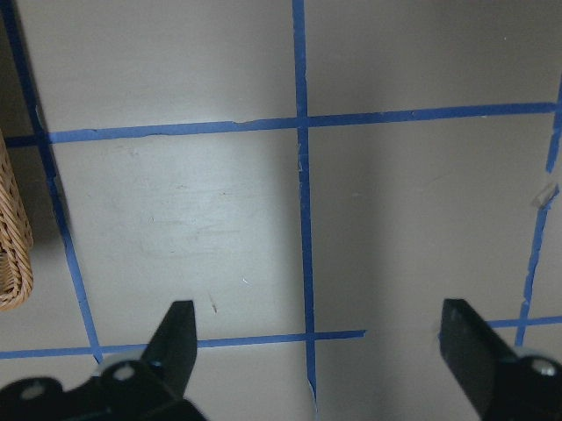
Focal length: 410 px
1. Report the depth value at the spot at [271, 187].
About 0.396 m.
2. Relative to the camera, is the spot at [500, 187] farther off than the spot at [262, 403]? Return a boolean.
False
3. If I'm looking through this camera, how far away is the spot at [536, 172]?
About 0.400 m.
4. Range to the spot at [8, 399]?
About 0.089 m.
